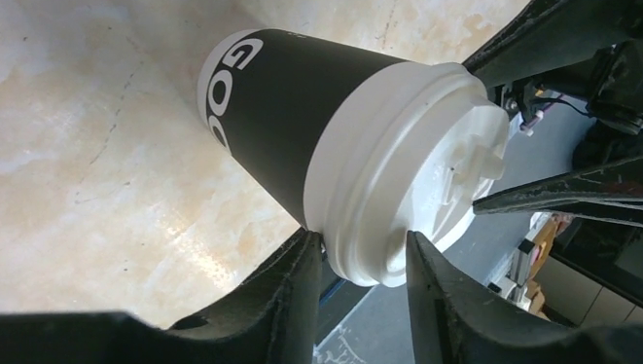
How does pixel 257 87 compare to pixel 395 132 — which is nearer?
pixel 395 132

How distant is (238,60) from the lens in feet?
0.599

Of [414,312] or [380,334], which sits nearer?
[414,312]

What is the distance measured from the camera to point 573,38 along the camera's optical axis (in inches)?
5.85

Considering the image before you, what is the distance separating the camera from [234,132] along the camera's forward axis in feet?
0.580

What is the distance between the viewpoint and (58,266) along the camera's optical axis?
20.2 cm

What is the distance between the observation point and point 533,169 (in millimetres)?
650

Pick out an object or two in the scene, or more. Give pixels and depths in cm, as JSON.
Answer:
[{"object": "white lid", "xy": [411, 163], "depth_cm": 12.6}]

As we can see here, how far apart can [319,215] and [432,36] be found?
9.02 inches

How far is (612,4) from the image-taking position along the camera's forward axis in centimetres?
13.2

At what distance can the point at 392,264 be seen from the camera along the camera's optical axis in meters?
0.145

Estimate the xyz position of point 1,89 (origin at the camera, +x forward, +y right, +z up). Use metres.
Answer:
(0.158, -0.111, 0.032)

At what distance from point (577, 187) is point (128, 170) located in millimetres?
187

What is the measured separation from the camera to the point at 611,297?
357.6 centimetres

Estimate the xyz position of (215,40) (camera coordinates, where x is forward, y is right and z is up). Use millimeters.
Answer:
(201, -49, 66)

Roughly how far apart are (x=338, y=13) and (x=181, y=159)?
0.119m

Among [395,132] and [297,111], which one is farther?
[297,111]

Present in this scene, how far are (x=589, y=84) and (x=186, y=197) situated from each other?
41.7cm
